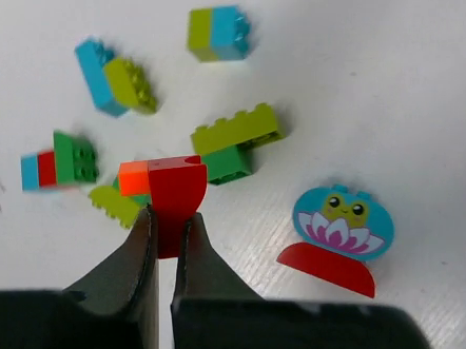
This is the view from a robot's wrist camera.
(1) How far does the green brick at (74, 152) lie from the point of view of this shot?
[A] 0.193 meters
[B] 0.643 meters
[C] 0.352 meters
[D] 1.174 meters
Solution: [C] 0.352 meters
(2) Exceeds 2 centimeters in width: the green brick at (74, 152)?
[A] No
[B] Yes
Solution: [B] Yes
